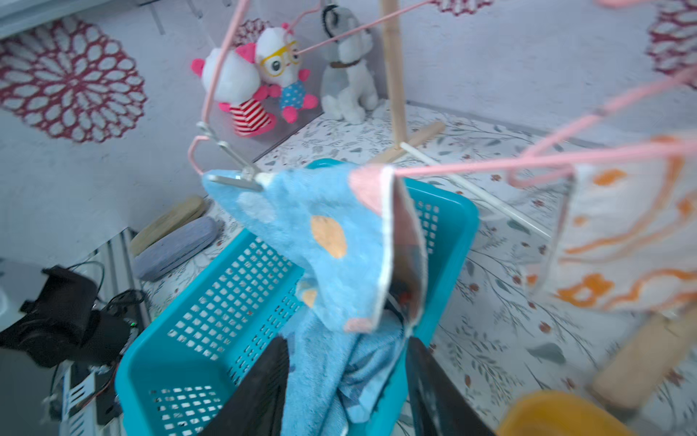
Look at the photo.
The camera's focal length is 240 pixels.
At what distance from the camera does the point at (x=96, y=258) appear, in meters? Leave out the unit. 0.557
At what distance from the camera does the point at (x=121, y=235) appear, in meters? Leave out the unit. 0.589
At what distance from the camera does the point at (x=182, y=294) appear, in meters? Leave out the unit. 0.293
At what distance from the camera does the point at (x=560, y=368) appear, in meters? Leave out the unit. 0.250
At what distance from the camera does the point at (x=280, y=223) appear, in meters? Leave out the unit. 0.231
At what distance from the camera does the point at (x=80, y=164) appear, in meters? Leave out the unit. 0.503
